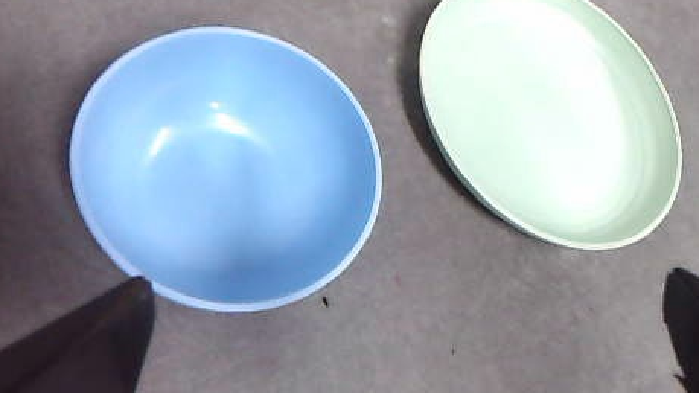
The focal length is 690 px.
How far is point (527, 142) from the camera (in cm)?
45.3
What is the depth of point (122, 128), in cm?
32.2
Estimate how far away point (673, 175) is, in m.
0.468
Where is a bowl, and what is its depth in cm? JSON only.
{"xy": [226, 159], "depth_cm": 35.5}
